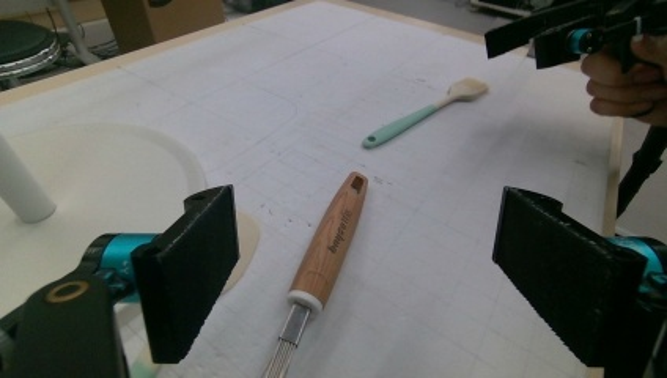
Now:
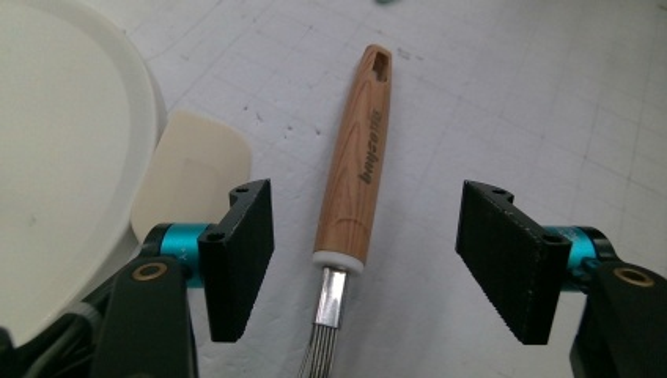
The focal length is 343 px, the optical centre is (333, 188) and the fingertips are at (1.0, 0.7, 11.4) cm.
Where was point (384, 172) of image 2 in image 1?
[351, 253]
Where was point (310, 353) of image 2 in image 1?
[270, 364]
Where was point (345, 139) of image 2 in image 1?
[323, 225]
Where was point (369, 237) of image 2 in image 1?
[330, 290]
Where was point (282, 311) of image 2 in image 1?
[261, 341]
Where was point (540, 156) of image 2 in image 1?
[474, 254]
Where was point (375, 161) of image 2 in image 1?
[341, 240]
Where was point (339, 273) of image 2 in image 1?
[303, 308]
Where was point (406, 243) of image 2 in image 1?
[362, 304]
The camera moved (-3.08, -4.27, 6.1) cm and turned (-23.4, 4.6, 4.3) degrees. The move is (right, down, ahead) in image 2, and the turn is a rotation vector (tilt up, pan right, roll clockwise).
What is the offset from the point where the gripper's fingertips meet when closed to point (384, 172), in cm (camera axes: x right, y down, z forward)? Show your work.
In image 1: (351, 253)
Lens distortion: small
Without the rotation = (351, 253) rotated by (23.4, -4.6, -4.3) degrees = (323, 110)
Parallax in y = 110 − 172 = -62 px
Pixels from centre = 110 − 188 = -78 px
Depth = (focal length × move down − pixels from centre × move ahead) / parallax = (343 × (-4.27) − (-78) × 6.1) / (-62) = (-1464.61 − (-475.8)) / (-62) = -988.81 / (-62) = 15.9 cm
Right of the camera = (x − centre x) × depth / focal length = (384 − 333) × 15.9 / 343 = 2.4 cm
Down from the camera = (y − centre y) × depth / focal length = (172 − 188) × 15.9 / 343 = -0.7 cm
Offset = (right, down, depth) − fingertips = (2.4, -0.7, 15.9) − (1.0, 0.7, 11.4) = (1.4, -1.4, 4.5) cm
Between the fingers? no
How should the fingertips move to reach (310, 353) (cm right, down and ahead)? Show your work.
In image 1: (270, 364)
Lens distortion: small
Without the rotation = (270, 364) rotated by (23.4, -4.6, -4.3) degrees = (257, 217)
Parallax in y = 217 − 353 = -136 px
Pixels from centre = 217 − 188 = 29 px
Depth = (focal length × move down − pixels from centre × move ahead) / parallax = (343 × (-4.27) − 29 × 6.1) / (-136) = (-1464.61 − 176.9) / (-136) = -1641.51 / (-136) = 12.1 cm
Right of the camera = (x − centre x) × depth / focal length = (310 − 333) × 12.1 / 343 = -0.8 cm
Down from the camera = (y − centre y) × depth / focal length = (353 − 188) × 12.1 / 343 = 5.8 cm
Offset = (right, down, depth) − fingertips = (-0.8, 5.8, 12.1) − (1.0, 0.7, 11.4) = (-1.8, 5.1, 0.7) cm
Between the fingers? no
